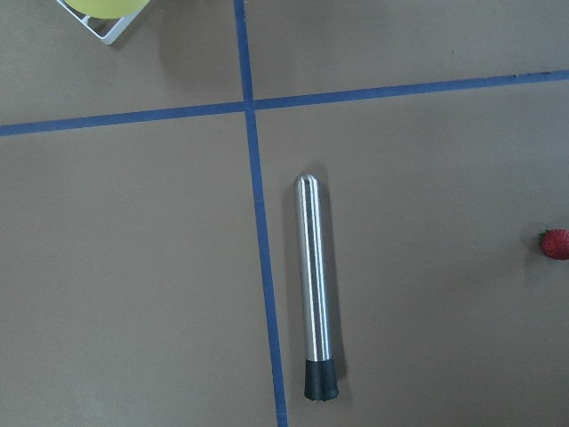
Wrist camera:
Prompt: Report the depth value at the spot at pixel (207, 252). Round it.
Response: About 40 cm

Prompt: Need depth of the spot at pixel (66, 254) from the camera. Round it.
Response: About 40 cm

Prompt: does the camera sit more than 80 cm from the spot at pixel (479, 177)
(Y/N)
Response: N

Prompt: how far is the spot at pixel (479, 177) from the spot at pixel (207, 252) in real life
Round it.
Response: About 28 cm

Prompt: Need depth of the spot at pixel (213, 245) from the camera. Round it.
Response: About 40 cm

Prompt: I need to know: is the spot at pixel (27, 117) over 70 cm from the camera? (Y/N)
Response: N

